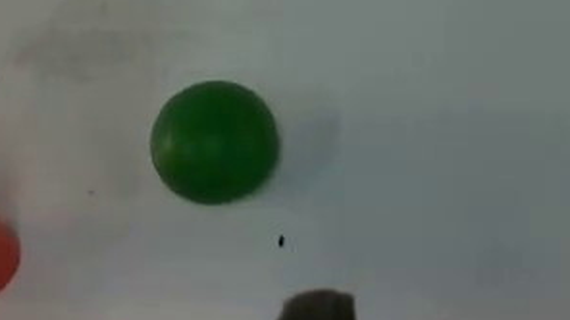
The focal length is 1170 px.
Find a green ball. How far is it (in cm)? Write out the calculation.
Position in the image: (216, 141)
Endpoints: (151, 142), (278, 142)
Span in pixels = 278 − 151 = 127 px
Actual span ≈ 4.3 cm
Depth = focal length × actual span ÷ span in pixels = 1170 × 4.3 ÷ 127 = 39.6 cm
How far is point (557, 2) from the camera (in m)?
0.459
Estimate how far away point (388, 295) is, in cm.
40.4
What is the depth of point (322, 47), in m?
0.451
